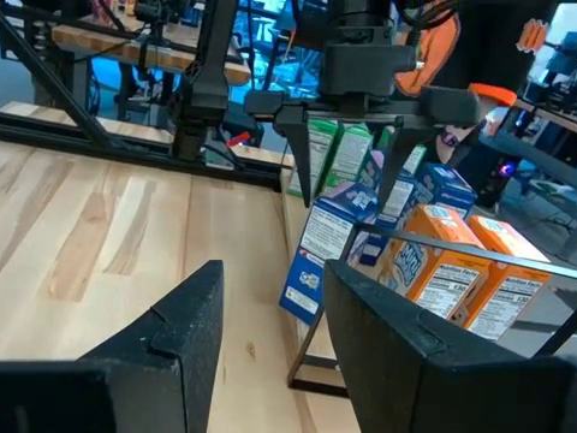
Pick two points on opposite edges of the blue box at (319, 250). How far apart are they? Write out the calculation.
Actual span: about 13.7 cm
Opposite edges: (285, 308), (359, 185)
Span in pixels = sqrt((359 - 285)^2 + (308 - 185)^2) = 144 px
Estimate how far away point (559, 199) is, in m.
3.08
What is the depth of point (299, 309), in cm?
37.1
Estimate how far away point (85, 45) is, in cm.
147.5
